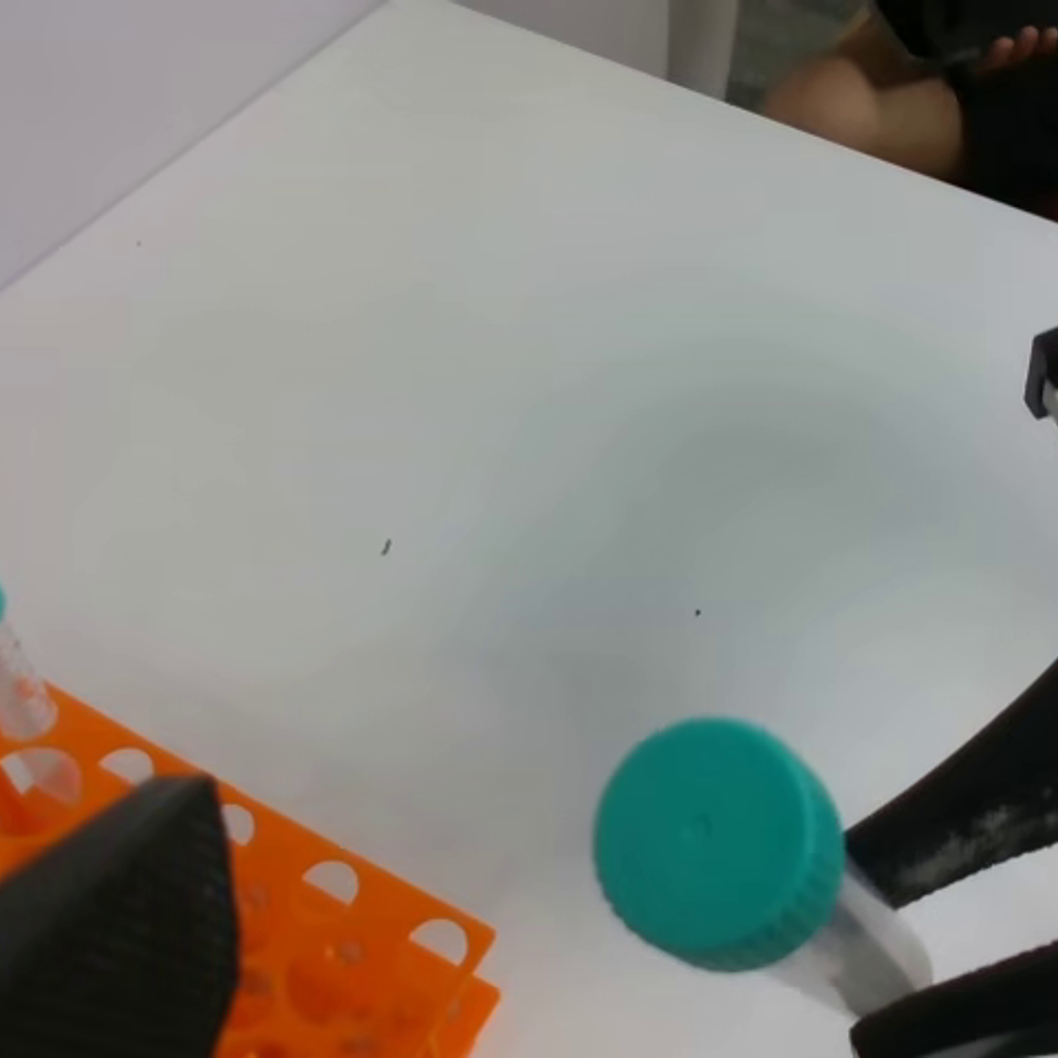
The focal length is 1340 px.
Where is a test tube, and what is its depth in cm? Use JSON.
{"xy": [726, 869], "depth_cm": 10.3}
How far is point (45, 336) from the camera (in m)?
0.457
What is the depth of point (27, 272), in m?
0.475
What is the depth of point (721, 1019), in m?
0.329
